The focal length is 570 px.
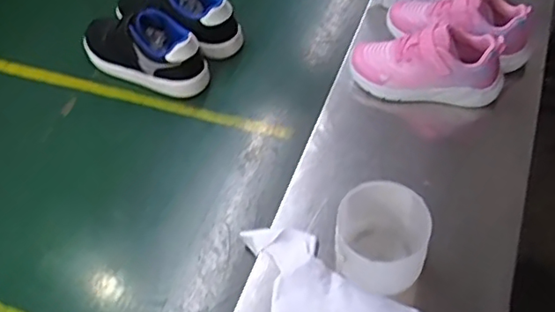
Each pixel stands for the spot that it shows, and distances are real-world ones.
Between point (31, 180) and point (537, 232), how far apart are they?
47.35 inches

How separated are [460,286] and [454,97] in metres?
0.245

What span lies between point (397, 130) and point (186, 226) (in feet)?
0.992

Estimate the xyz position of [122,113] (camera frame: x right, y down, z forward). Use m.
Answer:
(-0.224, -0.062, 0.828)

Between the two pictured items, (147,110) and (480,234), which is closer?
(480,234)

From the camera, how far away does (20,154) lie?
2.661 feet

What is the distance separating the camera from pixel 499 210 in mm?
669

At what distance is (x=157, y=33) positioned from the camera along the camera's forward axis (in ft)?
2.785

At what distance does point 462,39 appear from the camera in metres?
0.729

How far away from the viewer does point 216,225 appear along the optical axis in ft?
2.321

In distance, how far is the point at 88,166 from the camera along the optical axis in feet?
2.547

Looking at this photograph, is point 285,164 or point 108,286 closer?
point 108,286

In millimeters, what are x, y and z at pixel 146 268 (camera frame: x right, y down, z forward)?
(-156, 134, 685)

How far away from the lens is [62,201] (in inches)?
29.52

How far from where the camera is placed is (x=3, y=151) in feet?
2.687

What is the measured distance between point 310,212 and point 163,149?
0.775 feet

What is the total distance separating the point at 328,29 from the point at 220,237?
393mm

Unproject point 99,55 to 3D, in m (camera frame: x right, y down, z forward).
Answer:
(-0.274, -0.154, 0.880)

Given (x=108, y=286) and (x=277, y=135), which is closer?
(x=108, y=286)

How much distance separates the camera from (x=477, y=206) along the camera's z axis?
67.5cm

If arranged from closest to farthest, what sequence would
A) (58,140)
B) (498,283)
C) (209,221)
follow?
(498,283), (209,221), (58,140)

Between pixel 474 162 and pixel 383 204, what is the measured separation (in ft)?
0.624

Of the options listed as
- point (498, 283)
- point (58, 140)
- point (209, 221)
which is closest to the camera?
point (498, 283)
